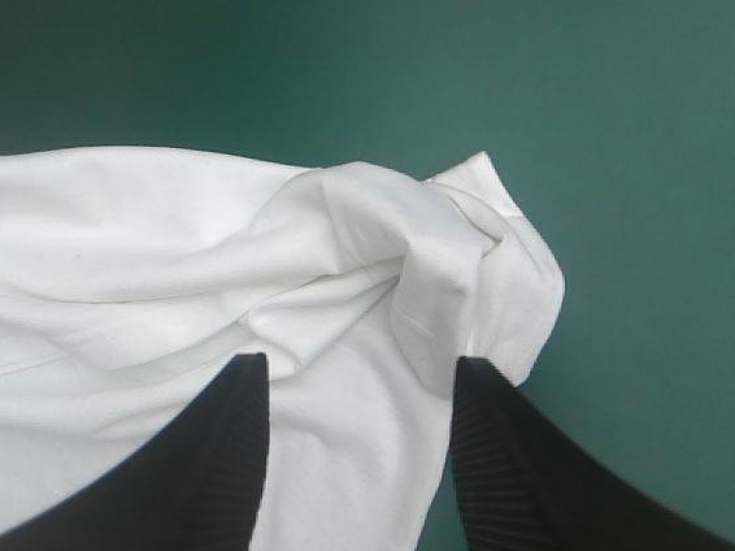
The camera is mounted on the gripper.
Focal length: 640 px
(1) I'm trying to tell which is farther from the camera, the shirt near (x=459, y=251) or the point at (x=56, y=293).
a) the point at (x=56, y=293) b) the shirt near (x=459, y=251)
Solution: a) the point at (x=56, y=293)
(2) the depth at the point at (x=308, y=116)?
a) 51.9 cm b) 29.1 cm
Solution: b) 29.1 cm
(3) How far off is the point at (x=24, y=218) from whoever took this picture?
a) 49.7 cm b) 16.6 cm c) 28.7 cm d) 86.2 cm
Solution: c) 28.7 cm
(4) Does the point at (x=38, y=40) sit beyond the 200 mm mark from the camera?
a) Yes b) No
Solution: a) Yes
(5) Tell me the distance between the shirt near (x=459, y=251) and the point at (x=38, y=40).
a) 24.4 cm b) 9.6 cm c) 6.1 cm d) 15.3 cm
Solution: a) 24.4 cm
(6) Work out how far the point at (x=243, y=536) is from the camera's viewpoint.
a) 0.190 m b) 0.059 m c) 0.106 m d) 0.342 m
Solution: c) 0.106 m
